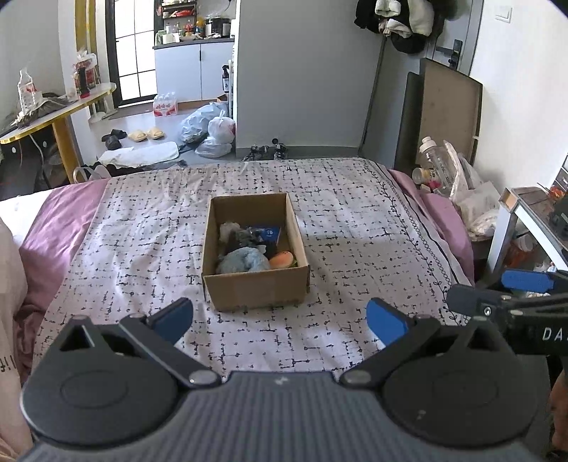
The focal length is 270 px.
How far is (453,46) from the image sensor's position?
0.771 m

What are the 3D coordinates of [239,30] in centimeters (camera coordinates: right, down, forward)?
(-22.8, -117.2, 114.3)

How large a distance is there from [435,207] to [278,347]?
1.988ft

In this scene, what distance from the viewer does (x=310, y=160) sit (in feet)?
2.642

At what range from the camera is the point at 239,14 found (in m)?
1.075

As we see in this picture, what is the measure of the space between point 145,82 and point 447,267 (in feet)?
11.275

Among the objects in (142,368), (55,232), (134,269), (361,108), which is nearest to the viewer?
(142,368)

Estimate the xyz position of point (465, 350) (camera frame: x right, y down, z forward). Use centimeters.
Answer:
(5.7, 3.5, 6.0)

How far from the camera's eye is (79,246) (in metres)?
0.510

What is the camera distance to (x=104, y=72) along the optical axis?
217.8 cm

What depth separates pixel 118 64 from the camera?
221.6cm

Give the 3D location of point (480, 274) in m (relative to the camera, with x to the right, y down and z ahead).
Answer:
(0.626, 0.117, 0.643)

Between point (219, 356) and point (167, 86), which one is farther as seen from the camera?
point (167, 86)

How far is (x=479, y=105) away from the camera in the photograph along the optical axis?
76.1 cm

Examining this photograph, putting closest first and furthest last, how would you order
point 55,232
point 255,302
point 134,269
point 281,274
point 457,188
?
point 281,274, point 255,302, point 134,269, point 55,232, point 457,188

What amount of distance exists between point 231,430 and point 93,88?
4.142 feet

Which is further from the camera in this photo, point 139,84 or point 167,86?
point 139,84

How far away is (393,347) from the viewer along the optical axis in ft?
0.234

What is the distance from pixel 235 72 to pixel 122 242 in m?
1.290

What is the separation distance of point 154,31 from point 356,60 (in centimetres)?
233.1

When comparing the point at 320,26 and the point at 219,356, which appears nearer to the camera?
the point at 219,356

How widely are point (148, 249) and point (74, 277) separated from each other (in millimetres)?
192

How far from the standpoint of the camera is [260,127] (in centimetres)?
163.0
